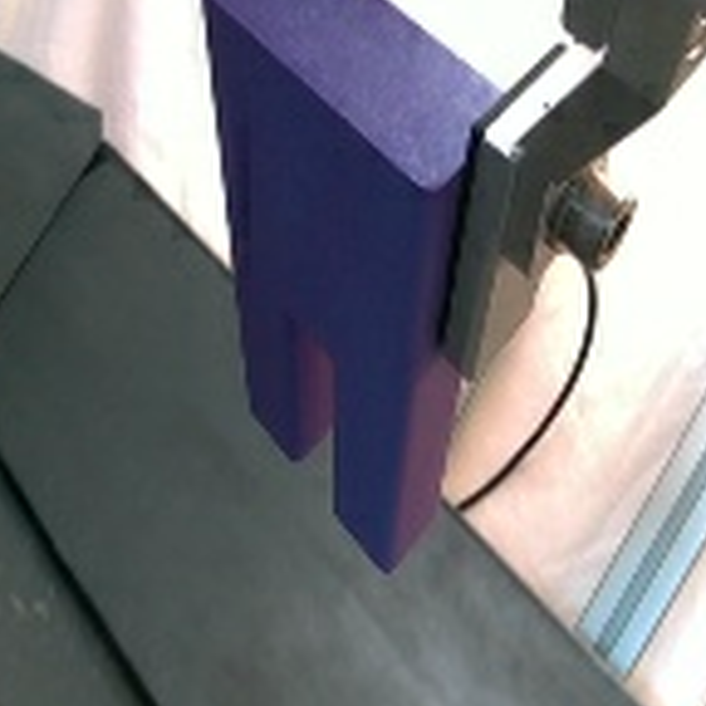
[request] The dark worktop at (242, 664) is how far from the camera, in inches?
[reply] 17.2 in
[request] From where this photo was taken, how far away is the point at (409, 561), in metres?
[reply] 0.479 m
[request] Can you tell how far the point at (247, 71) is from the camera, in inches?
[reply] 5.0 in
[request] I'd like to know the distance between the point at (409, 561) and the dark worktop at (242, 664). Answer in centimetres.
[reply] 11.3 cm
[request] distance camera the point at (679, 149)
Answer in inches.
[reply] 21.9 in
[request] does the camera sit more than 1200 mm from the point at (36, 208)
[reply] no
